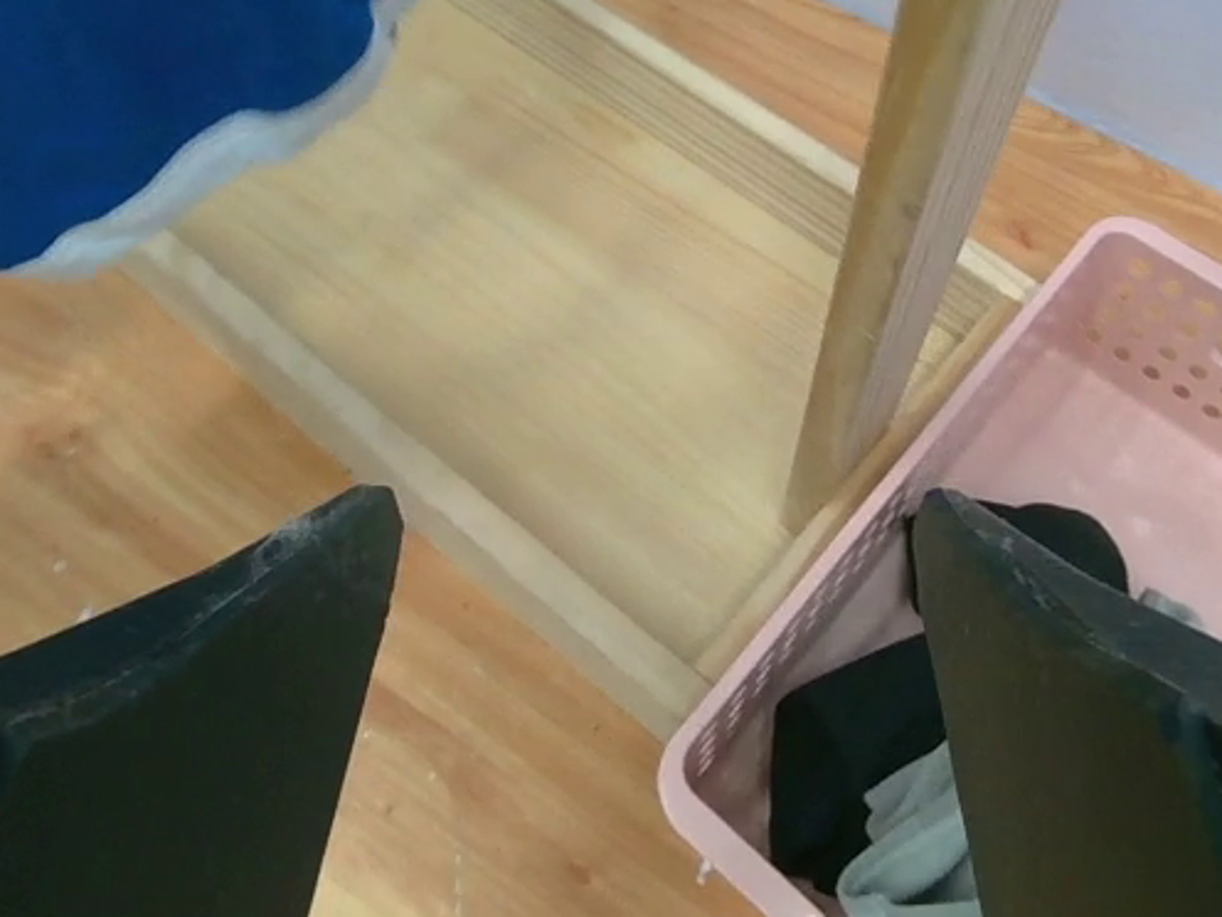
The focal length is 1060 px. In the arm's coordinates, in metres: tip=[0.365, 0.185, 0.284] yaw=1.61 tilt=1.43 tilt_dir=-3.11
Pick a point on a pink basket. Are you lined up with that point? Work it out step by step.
Pink basket: pixel (1191, 459)
Going straight down, the gripper lands at: (634, 833)
Error right in the picture: about 0.239 m
Error up in the picture: about 0.154 m
Picture right, in the arm's axes = (cos(yaw), sin(yaw)) = (cos(1.61), sin(1.61)) = (-0.039, 0.999)
Picture up, in the arm's axes = (-sin(yaw), cos(yaw)) = (-0.999, -0.039)
Move = error right * picture right + error up * picture up = 0.239 * (-0.039, 0.999) + 0.154 * (-0.999, -0.039) = (-0.163, 0.233) m
Target = tip + move = (0.365, 0.185) + (-0.163, 0.233) = (0.202, 0.418) m
Distance to move = sqrt((-0.163)^2 + 0.233^2) = 0.284 m
Lined up (within 0.02 m)? 0.284 >= 0.02, so no
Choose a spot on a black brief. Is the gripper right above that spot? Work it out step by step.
Black brief: pixel (870, 716)
Going straight down, the gripper lands at: (634, 833)
Error right in the picture: about 0.077 m
Error up in the picture: about 0.029 m
Picture right, in the arm's axes = (cos(yaw), sin(yaw)) = (cos(1.61), sin(1.61)) = (-0.039, 0.999)
Picture up, in the arm's axes = (-sin(yaw), cos(yaw)) = (-0.999, -0.039)
Move = error right * picture right + error up * picture up = 0.077 * (-0.039, 0.999) + 0.029 * (-0.999, -0.039) = (-0.032, 0.076) m
Target = tip + move = (0.365, 0.185) + (-0.032, 0.076) = (0.333, 0.261) m
Distance to move = sqrt((-0.032)^2 + 0.076^2) = 0.082 m
Lined up (within 0.02 m)? 0.082 >= 0.02, so no
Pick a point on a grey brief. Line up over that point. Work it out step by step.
Grey brief: pixel (907, 864)
Going straight down, the gripper lands at: (634, 833)
Error right in the picture: about 0.075 m
Error up in the picture: about -0.022 m
Picture right, in the arm's axes = (cos(yaw), sin(yaw)) = (cos(1.61), sin(1.61)) = (-0.039, 0.999)
Picture up, in the arm's axes = (-sin(yaw), cos(yaw)) = (-0.999, -0.039)
Move = error right * picture right + error up * picture up = 0.075 * (-0.039, 0.999) + (-0.022) * (-0.999, -0.039) = (0.019, 0.076) m
Target = tip + move = (0.365, 0.185) + (0.019, 0.076) = (0.384, 0.261) m
Distance to move = sqrt(0.019^2 + 0.076^2) = 0.078 m
Lined up before moving (within 0.02 m)? 0.078 >= 0.02, so no
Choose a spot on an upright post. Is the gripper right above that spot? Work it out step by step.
Upright post: pixel (920, 188)
Going straight down, the gripper lands at: (634, 833)
Error right in the picture: about 0.053 m
Error up in the picture: about 0.086 m
Picture right, in the arm's axes = (cos(yaw), sin(yaw)) = (cos(1.61), sin(1.61)) = (-0.039, 0.999)
Picture up, in the arm's axes = (-sin(yaw), cos(yaw)) = (-0.999, -0.039)
Move = error right * picture right + error up * picture up = 0.053 * (-0.039, 0.999) + 0.086 * (-0.999, -0.039) = (-0.088, 0.050) m
Target = tip + move = (0.365, 0.185) + (-0.088, 0.050) = (0.277, 0.235) m
Distance to move = sqrt((-0.088)^2 + 0.050^2) = 0.101 m
Lined up (within 0.02 m)? 0.101 >= 0.02, so no
